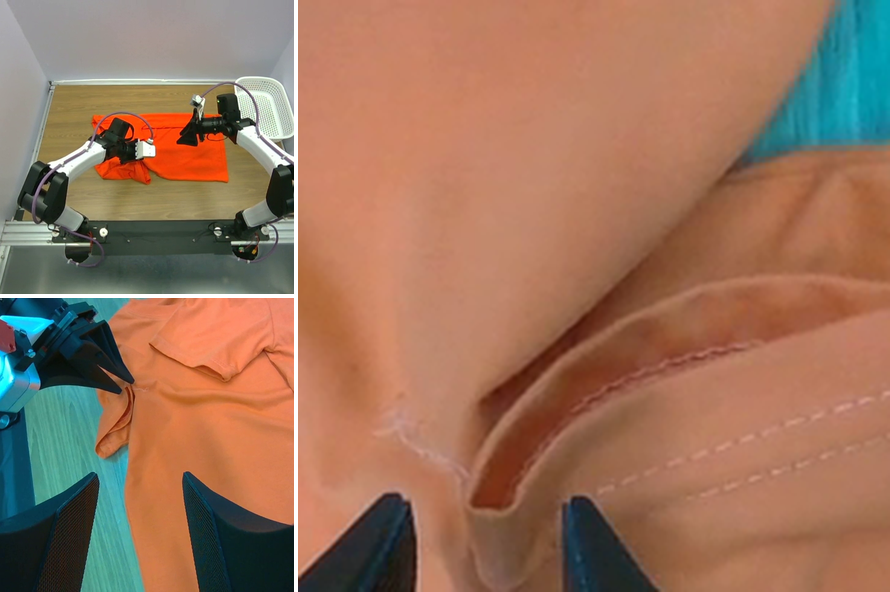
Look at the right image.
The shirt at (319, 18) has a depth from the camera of 203 millimeters.
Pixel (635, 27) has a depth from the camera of 193 millimeters.
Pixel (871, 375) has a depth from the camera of 164 millimeters.
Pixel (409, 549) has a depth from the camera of 141 millimeters.
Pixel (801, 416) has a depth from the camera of 164 millimeters.
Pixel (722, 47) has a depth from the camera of 171 millimeters.
